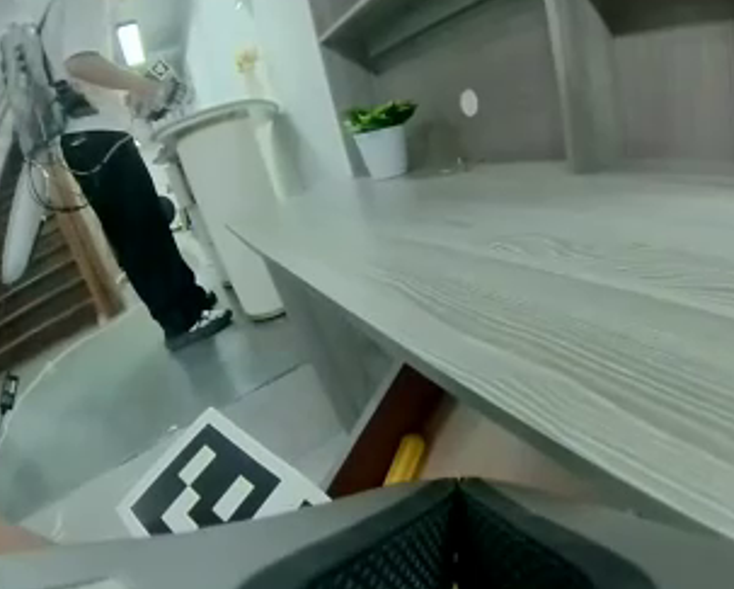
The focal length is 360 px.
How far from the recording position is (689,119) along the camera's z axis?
0.971 feet

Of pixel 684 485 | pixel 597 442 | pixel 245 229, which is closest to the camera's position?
pixel 684 485

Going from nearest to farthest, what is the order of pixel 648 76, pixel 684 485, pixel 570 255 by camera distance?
1. pixel 684 485
2. pixel 570 255
3. pixel 648 76

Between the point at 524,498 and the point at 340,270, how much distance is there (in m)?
0.20

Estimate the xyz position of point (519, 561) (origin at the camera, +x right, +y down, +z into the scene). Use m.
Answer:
(0.033, 0.064, 0.070)

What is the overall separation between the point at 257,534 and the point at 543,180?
41.3 cm

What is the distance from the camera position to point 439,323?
0.16m

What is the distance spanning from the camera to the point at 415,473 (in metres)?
0.28

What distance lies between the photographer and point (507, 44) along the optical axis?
1.596ft

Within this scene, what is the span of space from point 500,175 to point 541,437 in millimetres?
435

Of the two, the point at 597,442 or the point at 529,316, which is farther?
the point at 529,316

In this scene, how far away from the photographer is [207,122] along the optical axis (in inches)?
44.88

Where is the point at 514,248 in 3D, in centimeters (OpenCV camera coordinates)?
(9.0, -2.9, 21.0)

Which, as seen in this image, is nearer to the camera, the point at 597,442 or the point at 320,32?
the point at 597,442

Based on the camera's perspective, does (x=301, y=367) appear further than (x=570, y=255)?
Yes

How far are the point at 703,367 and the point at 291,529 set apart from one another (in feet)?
0.41

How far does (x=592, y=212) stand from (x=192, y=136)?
128.0cm

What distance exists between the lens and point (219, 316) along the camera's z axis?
1.50 metres

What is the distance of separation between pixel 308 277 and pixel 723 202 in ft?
1.03

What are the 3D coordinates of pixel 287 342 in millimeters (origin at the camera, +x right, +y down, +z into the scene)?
(-256, 153, 1184)

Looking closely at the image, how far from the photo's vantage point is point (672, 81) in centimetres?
29.5

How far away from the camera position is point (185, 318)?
150.2 cm

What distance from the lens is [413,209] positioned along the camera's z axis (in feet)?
1.28
